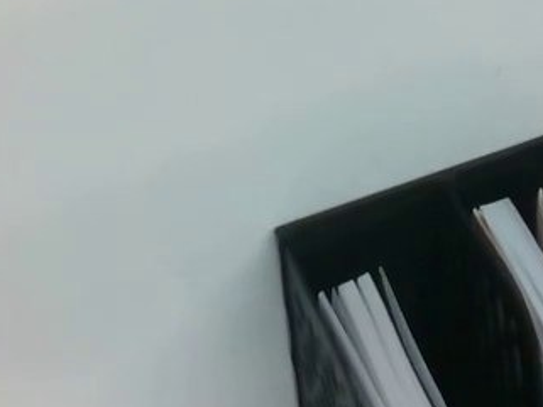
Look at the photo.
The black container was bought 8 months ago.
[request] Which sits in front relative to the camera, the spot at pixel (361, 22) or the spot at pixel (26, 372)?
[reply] spot at pixel (361, 22)
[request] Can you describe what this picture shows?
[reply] A black container with compartments holding thin, white, paper-like items sits at the lower right against a plain pale surface.
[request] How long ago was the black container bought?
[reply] 8 months ago
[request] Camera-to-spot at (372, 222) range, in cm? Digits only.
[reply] 46.1
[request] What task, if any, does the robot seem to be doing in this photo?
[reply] Unclear, possibly approaching a container
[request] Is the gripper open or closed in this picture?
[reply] The gripper can't be seen, so there's no telling whether it is open or closed.
